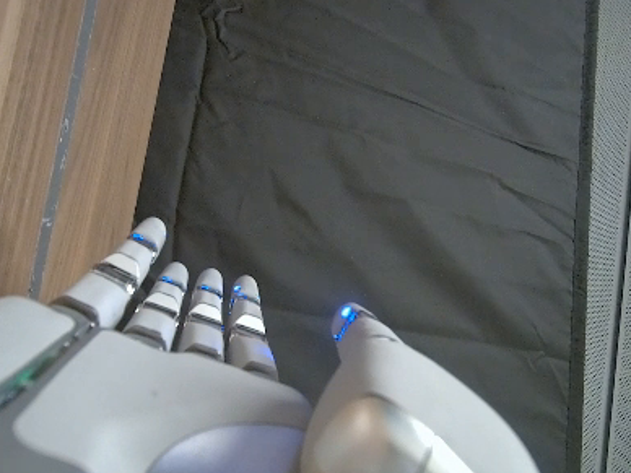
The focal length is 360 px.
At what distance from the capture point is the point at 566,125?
79.8 centimetres

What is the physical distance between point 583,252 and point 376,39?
1.762 ft

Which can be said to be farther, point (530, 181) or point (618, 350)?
point (618, 350)

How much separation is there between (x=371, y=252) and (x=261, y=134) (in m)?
0.250

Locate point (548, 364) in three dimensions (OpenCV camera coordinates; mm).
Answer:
(409, 216, 691)

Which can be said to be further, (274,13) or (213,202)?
(274,13)

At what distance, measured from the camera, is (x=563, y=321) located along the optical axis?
28.26 inches

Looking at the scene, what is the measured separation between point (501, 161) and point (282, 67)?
1.418 feet

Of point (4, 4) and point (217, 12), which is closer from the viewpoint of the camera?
point (4, 4)

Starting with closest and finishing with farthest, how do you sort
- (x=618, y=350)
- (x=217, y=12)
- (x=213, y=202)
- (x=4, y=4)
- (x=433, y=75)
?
1. (x=4, y=4)
2. (x=213, y=202)
3. (x=217, y=12)
4. (x=433, y=75)
5. (x=618, y=350)

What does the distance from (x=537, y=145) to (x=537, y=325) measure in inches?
12.43

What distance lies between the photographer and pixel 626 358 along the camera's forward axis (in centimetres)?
127.3

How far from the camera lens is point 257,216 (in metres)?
0.548

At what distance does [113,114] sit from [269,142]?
0.280 metres

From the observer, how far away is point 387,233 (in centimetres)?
62.0

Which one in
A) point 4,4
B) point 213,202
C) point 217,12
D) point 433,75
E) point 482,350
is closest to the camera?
point 4,4

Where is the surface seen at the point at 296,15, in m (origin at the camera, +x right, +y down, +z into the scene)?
(-0.038, -0.338, 0.630)

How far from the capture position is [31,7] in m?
0.173

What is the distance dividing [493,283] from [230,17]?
0.608 m

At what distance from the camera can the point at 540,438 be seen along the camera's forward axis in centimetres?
66.1

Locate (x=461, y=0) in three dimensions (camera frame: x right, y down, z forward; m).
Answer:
(0.265, -0.407, 0.756)

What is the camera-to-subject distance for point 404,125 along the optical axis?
2.185 feet

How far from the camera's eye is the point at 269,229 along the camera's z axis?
550 mm
